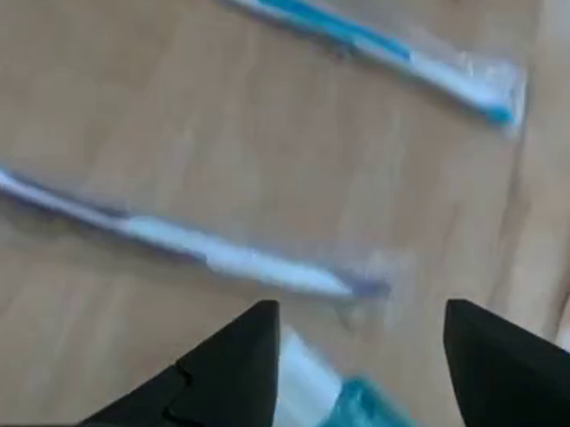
Query: With the camera looking straight north, which compass direction, west or east, leads from the white cap at column 310, row 383 toward the toothbrush at column 492, row 94?
A. west B. east
Result: B. east
Query: From the camera's view, does putting your hand on the left side of the toothbrush at column 492, row 94 and pushing move the toothbrush at column 492, row 94 toward the white cap at column 310, row 383?
A. no B. yes
Result: A. no
